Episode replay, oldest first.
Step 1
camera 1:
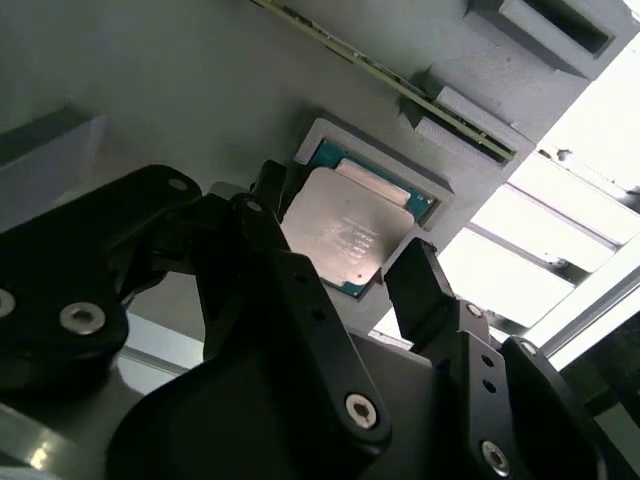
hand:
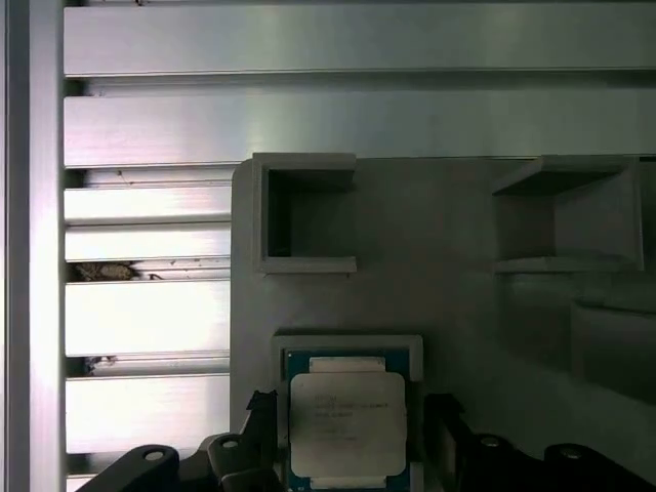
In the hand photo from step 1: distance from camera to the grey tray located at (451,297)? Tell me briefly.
Its depth is about 16.7 cm.

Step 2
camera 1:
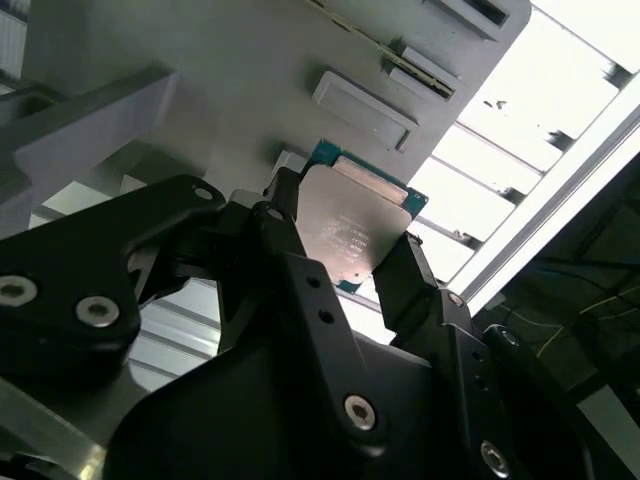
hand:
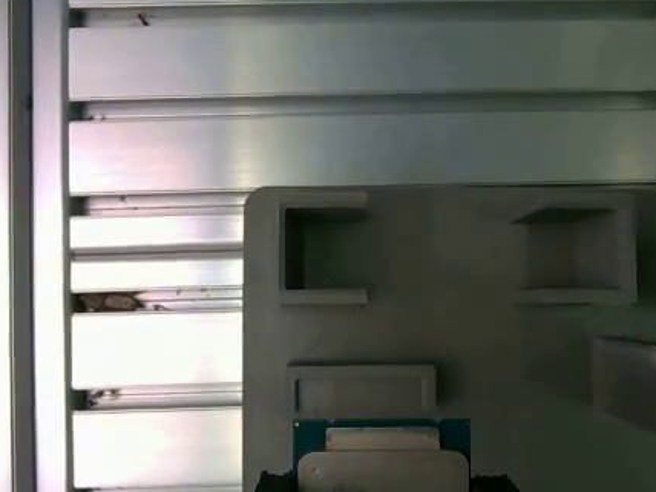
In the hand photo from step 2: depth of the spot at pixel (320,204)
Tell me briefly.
Somewhere near 21.0 cm.

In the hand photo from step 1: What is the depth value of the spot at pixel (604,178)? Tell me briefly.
Its depth is about 13.9 cm.

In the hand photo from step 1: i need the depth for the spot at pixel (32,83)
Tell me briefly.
About 17.3 cm.

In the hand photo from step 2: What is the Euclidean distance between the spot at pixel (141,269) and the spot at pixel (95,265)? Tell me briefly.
Looks like 1.9 cm.

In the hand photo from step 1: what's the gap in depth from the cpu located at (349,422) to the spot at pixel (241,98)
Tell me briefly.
Roughly 2.4 cm farther from the camera.

